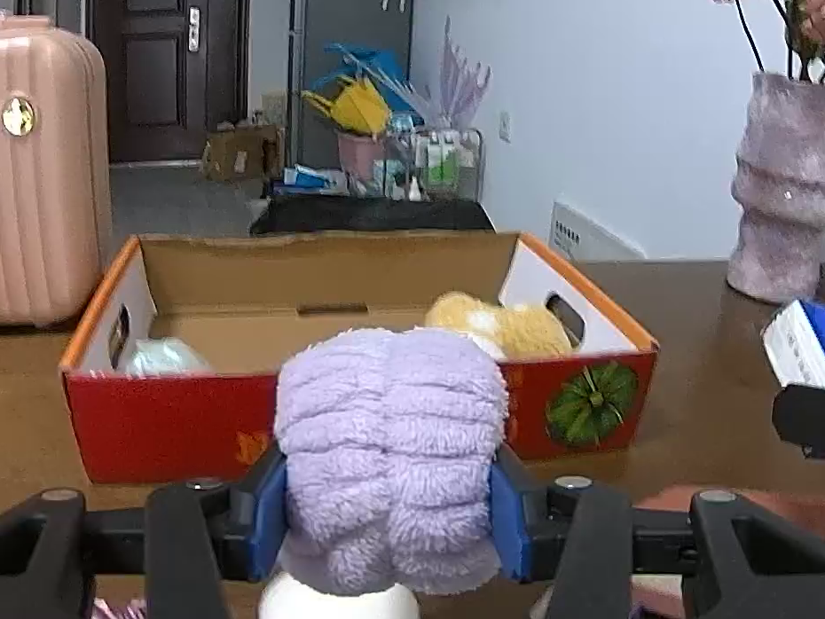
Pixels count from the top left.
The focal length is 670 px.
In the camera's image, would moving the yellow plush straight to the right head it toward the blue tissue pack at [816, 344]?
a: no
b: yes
b
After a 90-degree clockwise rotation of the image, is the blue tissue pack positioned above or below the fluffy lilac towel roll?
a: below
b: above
a
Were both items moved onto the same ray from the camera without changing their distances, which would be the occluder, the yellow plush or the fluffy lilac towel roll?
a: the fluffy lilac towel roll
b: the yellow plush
a
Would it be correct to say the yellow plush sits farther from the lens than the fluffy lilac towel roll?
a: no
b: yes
b
